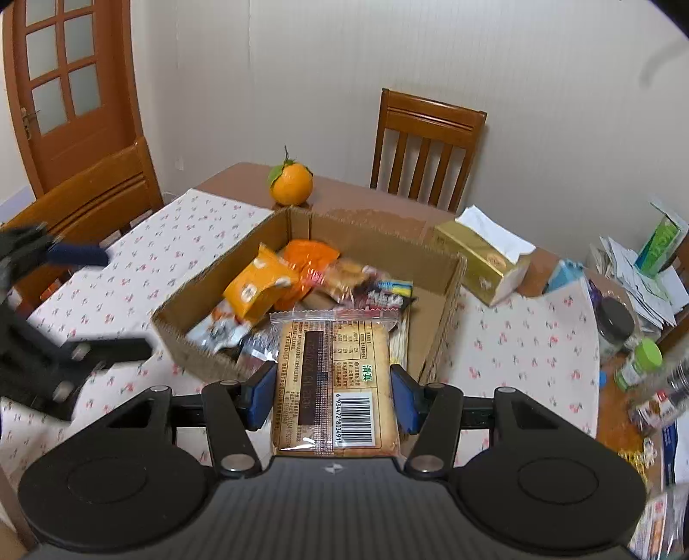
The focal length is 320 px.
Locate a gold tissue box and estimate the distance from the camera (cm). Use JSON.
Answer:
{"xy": [487, 259], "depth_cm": 39.5}

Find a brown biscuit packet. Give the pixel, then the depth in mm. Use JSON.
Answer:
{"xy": [334, 384], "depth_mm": 128}

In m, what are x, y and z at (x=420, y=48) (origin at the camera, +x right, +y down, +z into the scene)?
(0.314, -0.880, 0.866)

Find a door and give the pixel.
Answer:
(69, 86)

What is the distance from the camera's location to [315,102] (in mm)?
1179

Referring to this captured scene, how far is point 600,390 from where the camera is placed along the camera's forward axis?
0.32m

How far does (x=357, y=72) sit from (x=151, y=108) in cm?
138.0

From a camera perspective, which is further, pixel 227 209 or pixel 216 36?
pixel 216 36

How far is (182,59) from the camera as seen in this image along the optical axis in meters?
1.23

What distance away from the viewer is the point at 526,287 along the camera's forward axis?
1.486 ft

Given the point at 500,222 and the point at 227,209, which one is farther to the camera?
the point at 500,222

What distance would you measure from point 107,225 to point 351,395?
641 millimetres

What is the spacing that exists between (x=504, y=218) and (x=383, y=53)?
80.7cm

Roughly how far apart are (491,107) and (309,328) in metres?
1.17

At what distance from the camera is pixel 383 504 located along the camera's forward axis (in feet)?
0.15

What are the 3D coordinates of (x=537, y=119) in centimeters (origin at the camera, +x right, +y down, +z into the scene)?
(72.3, -62.3, 83.9)

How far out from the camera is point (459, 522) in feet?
0.13

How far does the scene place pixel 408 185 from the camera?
119.5 cm

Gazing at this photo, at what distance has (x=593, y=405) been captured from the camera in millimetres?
274

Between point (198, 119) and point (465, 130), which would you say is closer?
point (465, 130)
